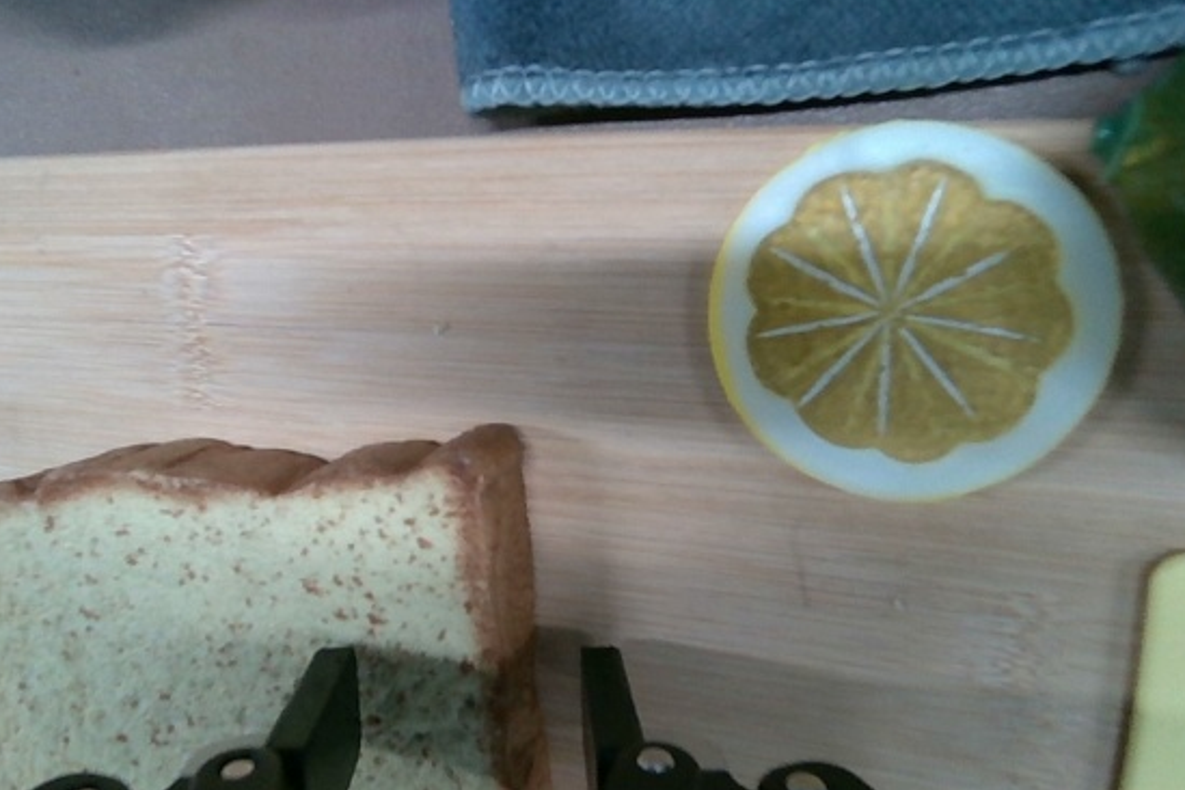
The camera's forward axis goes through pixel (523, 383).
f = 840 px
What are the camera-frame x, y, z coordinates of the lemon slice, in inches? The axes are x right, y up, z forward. (2.4, 0.5, 5.0)
